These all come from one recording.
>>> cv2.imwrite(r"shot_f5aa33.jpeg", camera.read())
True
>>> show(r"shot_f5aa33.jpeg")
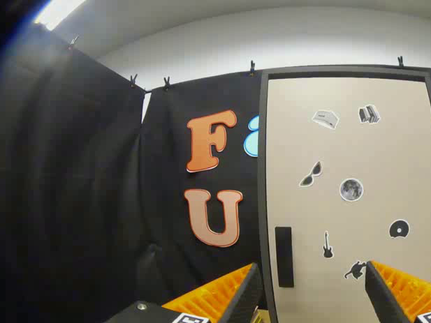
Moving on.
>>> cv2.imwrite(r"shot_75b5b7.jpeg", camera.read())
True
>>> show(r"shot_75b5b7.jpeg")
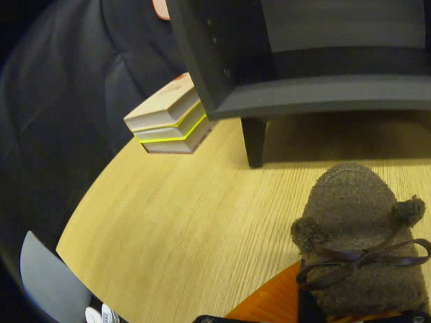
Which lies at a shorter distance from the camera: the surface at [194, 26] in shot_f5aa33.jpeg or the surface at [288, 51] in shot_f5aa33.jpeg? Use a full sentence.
Comparing the surface at [194, 26] in shot_f5aa33.jpeg and the surface at [288, 51] in shot_f5aa33.jpeg, the smaller distance from the camera belongs to the surface at [288, 51] in shot_f5aa33.jpeg.

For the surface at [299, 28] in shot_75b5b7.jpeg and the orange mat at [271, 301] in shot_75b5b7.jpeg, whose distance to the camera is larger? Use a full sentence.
Checking the surface at [299, 28] in shot_75b5b7.jpeg against the orange mat at [271, 301] in shot_75b5b7.jpeg, the farther from the camera turns out to be the surface at [299, 28] in shot_75b5b7.jpeg.

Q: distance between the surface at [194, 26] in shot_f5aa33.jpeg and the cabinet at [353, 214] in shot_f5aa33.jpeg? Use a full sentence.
A straight line from the surface at [194, 26] in shot_f5aa33.jpeg to the cabinet at [353, 214] in shot_f5aa33.jpeg would be 7.5 ft long.

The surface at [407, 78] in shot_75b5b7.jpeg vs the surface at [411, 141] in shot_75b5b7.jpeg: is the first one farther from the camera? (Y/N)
N.

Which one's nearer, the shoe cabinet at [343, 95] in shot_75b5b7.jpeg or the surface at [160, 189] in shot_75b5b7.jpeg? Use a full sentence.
Depth-wise, of the shoe cabinet at [343, 95] in shot_75b5b7.jpeg and the surface at [160, 189] in shot_75b5b7.jpeg, the nearer is the shoe cabinet at [343, 95] in shot_75b5b7.jpeg.

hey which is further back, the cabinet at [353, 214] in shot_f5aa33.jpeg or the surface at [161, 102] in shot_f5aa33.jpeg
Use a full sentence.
Given the cabinet at [353, 214] in shot_f5aa33.jpeg and the surface at [161, 102] in shot_f5aa33.jpeg, the farther one from the lens is the surface at [161, 102] in shot_f5aa33.jpeg.

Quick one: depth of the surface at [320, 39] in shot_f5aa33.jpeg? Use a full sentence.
The z-distance from the camera to the surface at [320, 39] in shot_f5aa33.jpeg is 4.3 ft.

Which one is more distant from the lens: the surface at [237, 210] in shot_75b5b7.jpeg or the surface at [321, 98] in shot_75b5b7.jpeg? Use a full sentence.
Between the surface at [321, 98] in shot_75b5b7.jpeg and the surface at [237, 210] in shot_75b5b7.jpeg, the one that lies farther from the camera is the surface at [237, 210] in shot_75b5b7.jpeg.

